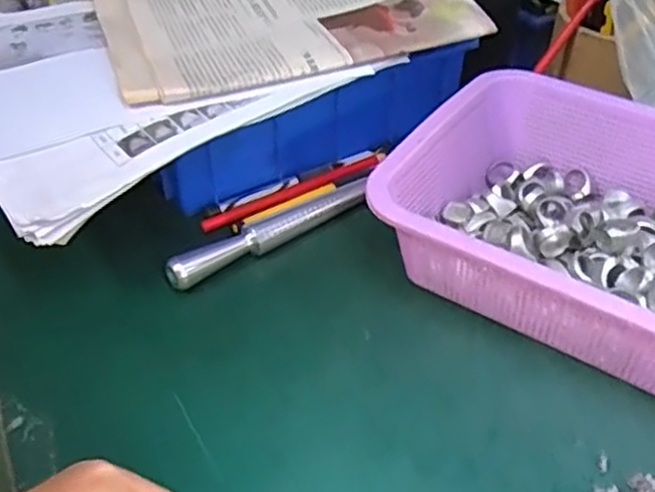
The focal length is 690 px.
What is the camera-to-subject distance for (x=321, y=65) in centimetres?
49.9

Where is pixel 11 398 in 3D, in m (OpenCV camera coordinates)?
(-0.181, 0.087, 0.414)

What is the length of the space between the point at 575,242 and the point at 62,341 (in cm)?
34.1

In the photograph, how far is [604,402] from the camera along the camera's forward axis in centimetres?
40.5

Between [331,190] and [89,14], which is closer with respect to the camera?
[331,190]

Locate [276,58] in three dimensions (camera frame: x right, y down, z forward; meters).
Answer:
(-0.038, -0.141, 0.516)

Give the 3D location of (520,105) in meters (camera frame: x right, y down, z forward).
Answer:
(0.150, -0.109, 0.524)

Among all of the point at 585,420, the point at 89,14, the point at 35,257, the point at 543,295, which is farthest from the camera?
the point at 89,14

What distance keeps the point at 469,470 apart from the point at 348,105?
293mm

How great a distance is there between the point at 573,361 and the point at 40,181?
361 millimetres

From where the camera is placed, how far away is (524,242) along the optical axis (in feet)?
1.49

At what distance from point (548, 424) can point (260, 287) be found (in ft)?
0.68

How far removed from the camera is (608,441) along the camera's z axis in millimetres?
385

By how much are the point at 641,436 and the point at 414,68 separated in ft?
1.04

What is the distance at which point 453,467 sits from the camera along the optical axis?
37.5cm

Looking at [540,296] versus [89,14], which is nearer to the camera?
[540,296]

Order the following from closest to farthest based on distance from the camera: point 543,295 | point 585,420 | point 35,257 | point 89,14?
1. point 585,420
2. point 543,295
3. point 35,257
4. point 89,14

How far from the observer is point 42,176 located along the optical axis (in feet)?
1.52

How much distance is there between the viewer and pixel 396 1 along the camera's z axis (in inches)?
22.01

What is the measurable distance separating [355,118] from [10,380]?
308 mm

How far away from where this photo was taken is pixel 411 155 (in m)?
0.46

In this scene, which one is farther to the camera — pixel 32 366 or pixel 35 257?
pixel 35 257

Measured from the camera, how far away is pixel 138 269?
19.66 inches
